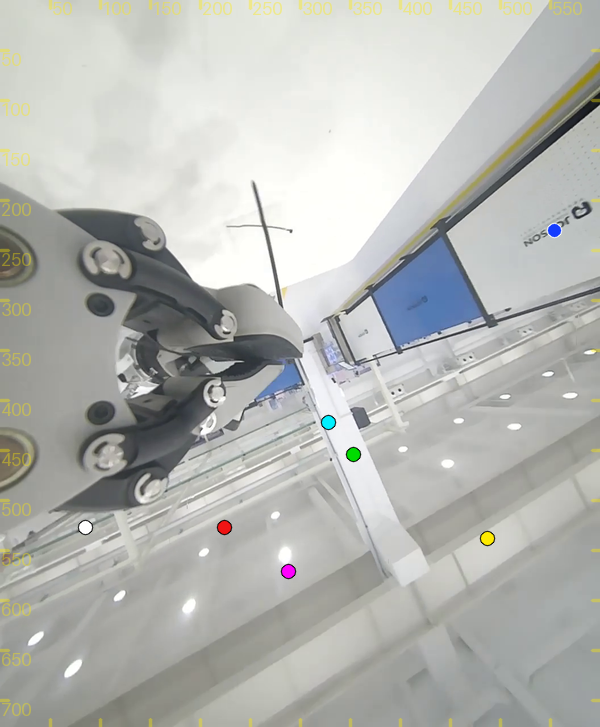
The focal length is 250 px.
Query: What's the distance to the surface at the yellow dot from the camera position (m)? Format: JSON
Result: {"result_m": 2.68}
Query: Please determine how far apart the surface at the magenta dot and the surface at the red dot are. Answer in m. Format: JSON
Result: {"result_m": 1.42}
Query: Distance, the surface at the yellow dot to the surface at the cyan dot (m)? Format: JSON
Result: {"result_m": 2.02}
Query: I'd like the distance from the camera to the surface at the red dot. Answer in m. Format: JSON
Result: {"result_m": 3.97}
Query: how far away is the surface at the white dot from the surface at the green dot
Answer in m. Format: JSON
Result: {"result_m": 4.31}
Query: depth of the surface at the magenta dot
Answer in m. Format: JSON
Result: {"result_m": 3.02}
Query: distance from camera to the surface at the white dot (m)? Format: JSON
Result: {"result_m": 3.93}
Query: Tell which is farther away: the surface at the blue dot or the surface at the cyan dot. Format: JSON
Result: {"result": "surface at the cyan dot"}
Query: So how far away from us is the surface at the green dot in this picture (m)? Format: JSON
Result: {"result_m": 3.04}
